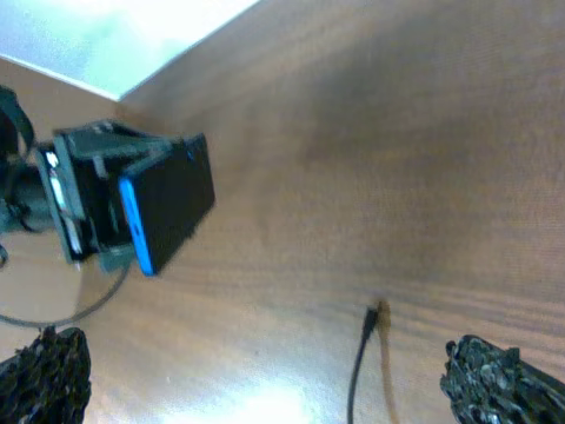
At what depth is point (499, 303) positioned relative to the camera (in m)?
0.246

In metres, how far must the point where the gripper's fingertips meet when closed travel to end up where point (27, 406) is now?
0.052

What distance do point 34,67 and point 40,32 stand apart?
0.555ft

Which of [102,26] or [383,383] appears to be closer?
[383,383]

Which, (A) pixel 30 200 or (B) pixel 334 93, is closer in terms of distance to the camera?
(A) pixel 30 200

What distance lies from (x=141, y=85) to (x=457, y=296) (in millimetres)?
822

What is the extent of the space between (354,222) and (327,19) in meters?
0.243

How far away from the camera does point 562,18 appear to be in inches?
10.03

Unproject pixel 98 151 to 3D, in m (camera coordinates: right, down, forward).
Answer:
(-0.140, -0.046, 0.286)

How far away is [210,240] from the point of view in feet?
1.670

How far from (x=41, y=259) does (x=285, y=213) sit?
68.2 centimetres

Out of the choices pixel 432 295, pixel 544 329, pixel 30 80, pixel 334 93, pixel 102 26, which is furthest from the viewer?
pixel 30 80

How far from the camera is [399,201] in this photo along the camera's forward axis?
1.031 ft

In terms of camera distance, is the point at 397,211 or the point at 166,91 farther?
the point at 166,91

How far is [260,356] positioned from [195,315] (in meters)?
0.138

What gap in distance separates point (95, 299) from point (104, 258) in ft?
1.790

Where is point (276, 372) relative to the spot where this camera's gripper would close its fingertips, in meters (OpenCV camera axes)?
(-0.004, 0.122, 0.277)

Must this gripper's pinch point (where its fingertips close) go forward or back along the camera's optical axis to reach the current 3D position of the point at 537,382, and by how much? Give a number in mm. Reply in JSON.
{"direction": "back", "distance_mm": 26}

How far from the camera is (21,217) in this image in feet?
1.004

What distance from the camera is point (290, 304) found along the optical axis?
0.378 metres

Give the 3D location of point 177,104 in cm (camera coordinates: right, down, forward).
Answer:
(-19.3, -19.7, 69.3)

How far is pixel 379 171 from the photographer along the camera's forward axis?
33.5 cm

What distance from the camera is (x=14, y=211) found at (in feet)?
0.991

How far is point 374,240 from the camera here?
0.323 m

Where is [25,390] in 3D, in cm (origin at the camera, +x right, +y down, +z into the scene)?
(-4.9, 3.4, 7.0)

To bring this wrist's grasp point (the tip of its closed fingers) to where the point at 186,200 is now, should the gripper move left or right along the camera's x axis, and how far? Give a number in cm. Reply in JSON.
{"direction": "left", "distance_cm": 7.7}

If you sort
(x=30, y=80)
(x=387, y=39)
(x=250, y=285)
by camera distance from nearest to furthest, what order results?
(x=387, y=39)
(x=250, y=285)
(x=30, y=80)
